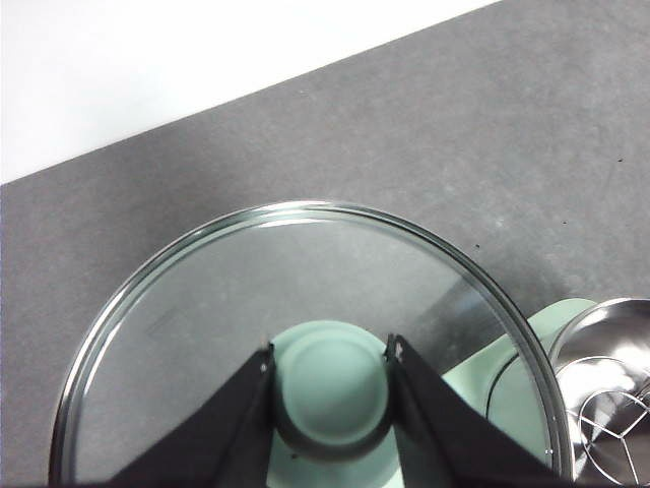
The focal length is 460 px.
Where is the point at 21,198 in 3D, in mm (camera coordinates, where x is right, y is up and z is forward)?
(-298, 44, 444)

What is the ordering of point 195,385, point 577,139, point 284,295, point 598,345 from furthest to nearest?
point 577,139 > point 284,295 > point 195,385 > point 598,345

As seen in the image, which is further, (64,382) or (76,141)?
(76,141)

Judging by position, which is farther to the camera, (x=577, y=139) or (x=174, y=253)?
(x=577, y=139)

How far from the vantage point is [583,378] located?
13.01 inches

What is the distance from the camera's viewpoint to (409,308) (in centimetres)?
41.5

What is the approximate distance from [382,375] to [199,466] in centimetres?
4.8

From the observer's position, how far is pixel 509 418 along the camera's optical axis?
1.064 ft

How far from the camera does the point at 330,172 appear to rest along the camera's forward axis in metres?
0.49

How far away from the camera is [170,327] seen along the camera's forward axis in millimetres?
390

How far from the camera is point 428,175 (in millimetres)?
503

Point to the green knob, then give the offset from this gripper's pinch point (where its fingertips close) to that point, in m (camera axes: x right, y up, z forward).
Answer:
(331, 380), offset (-0.001, -0.001, -0.018)

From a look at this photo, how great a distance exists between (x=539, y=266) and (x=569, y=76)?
11.43 inches

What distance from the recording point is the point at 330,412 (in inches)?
4.00

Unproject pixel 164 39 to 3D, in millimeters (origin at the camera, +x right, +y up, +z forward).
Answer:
(-151, 183, 414)

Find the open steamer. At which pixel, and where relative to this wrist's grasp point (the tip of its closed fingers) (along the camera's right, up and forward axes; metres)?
[614, 391], offset (0.200, -0.075, 0.206)

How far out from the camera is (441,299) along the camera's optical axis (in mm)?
417

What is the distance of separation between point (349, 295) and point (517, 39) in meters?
0.45

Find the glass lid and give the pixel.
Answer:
(306, 304)

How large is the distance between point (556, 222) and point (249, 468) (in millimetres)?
475
